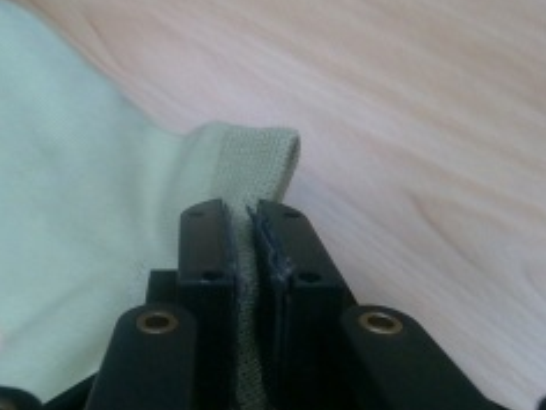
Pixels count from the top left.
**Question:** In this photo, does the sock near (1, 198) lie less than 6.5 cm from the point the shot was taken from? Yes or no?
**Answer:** No

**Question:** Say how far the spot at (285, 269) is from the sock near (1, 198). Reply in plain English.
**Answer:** Measured point to point, the spot at (285, 269) and the sock near (1, 198) are 8.6 cm apart.

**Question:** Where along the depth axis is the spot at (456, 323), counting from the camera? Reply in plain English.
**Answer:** The spot at (456, 323) appears at a camera distance of 13.1 cm.

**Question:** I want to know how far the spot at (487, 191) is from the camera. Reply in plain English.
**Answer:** Seen from the camera, the spot at (487, 191) lies at a depth of 14.7 cm.

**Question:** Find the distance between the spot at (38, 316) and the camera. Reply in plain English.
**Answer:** The spot at (38, 316) sits 10.8 cm from the camera.

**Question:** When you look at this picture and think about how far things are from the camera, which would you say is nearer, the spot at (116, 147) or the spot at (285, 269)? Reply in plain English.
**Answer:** Comparing the spot at (116, 147) and the spot at (285, 269), the smaller distance from the camera belongs to the spot at (285, 269).

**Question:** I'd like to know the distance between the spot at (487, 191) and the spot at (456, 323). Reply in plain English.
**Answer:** The Euclidean distance from the spot at (487, 191) to the spot at (456, 323) measures 3.8 cm.

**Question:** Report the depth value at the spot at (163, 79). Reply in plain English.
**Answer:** The spot at (163, 79) is at a depth of 16.1 cm.

